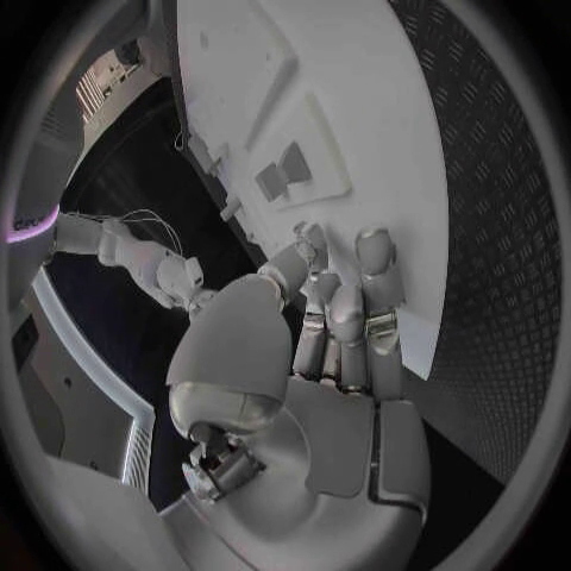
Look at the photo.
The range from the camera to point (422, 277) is 7.8 centimetres.
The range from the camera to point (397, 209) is 7.0 centimetres.
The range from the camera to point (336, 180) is 8.2 centimetres.
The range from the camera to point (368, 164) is 6.8 centimetres.
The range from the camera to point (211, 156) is 21.6 centimetres.
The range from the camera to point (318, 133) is 7.0 centimetres.
